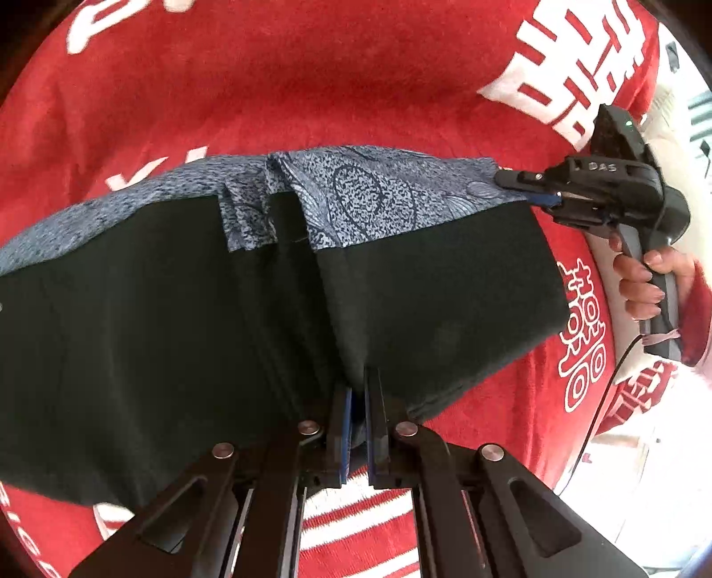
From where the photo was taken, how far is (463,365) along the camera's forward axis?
133mm

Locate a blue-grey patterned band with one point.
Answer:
(374,196)

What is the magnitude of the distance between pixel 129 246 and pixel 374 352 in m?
0.145

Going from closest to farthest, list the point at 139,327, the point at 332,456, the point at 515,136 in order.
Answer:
the point at 332,456
the point at 139,327
the point at 515,136

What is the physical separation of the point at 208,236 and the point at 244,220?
0.91 inches

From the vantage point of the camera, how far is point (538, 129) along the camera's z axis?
24.9 centimetres

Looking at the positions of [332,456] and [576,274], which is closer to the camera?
[332,456]

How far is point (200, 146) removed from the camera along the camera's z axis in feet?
0.511

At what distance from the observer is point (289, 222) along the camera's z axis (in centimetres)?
12.7

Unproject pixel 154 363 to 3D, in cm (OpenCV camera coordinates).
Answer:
(-9.9, 3.1, 10.4)

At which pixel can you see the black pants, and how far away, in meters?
(155, 320), 0.109 meters

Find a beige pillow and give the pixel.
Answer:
[663,111]

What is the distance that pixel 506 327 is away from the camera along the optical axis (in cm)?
14.3

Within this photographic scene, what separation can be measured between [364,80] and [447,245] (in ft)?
0.479

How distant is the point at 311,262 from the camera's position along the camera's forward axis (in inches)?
5.00

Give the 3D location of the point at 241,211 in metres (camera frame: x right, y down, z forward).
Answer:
(-0.058, -0.045, 0.126)

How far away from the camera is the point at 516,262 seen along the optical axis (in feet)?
0.524

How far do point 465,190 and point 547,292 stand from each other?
92 mm

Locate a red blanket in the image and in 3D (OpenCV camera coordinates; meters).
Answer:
(311, 80), at (-0.032, -0.160, 0.150)

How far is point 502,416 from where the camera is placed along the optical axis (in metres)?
0.173

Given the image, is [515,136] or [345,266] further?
[515,136]
